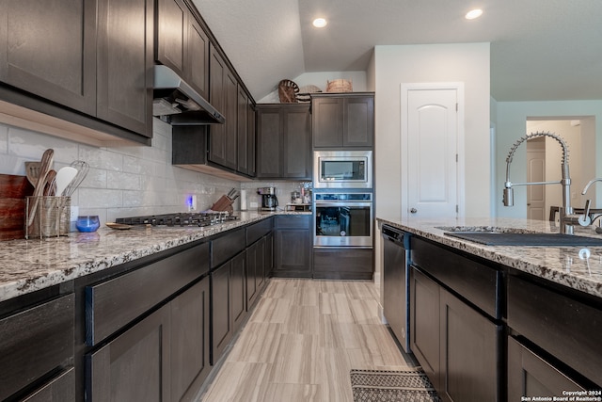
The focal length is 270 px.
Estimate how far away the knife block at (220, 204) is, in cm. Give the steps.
Edge pixels: (210, 208), (233, 208)
Real size across the line of sight ~ 24.5 cm
Apparent size = 233 - 210 = 23 px
Depth = focal length * real size / apparent size = 270 * 24.5 / 23 = 287.6 cm
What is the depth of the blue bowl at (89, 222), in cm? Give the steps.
Edge pixels: (75, 224), (100, 224)
Real size across the line of sight ~ 11.5 cm
Apparent size = 100 - 75 = 25 px
Depth = focal length * real size / apparent size = 270 * 11.5 / 25 = 124.2 cm
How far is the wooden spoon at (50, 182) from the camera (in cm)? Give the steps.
Edge pixels: (52, 169), (48, 195)
Real size across the line of sight ~ 10.8 cm
Apparent size = sqrt((52 - 48)**2 + (195 - 169)**2) = 26 px
Depth = focal length * real size / apparent size = 270 * 10.8 / 26 = 112.2 cm
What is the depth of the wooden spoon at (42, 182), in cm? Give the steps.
Edge pixels: (49, 148), (31, 224)
Real size across the line of sight ~ 30.5 cm
Apparent size = sqrt((49 - 31)**2 + (224 - 148)**2) = 78 px
Depth = focal length * real size / apparent size = 270 * 30.5 / 78 = 105.6 cm
